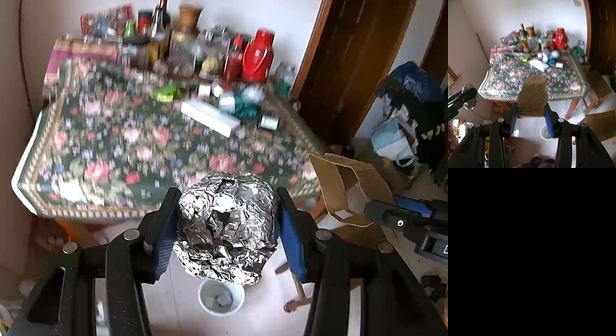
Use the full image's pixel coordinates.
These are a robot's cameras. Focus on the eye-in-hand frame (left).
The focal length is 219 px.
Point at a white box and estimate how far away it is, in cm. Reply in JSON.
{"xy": [210, 117], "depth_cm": 54.1}
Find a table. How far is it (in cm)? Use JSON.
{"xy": [50, 193], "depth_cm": 31.7}
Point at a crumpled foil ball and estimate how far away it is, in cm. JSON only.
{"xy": [226, 229], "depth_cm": 9.2}
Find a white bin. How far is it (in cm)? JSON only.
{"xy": [220, 298], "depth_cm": 78.1}
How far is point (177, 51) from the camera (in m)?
0.674
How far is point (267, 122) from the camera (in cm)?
53.4
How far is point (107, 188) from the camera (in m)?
0.353
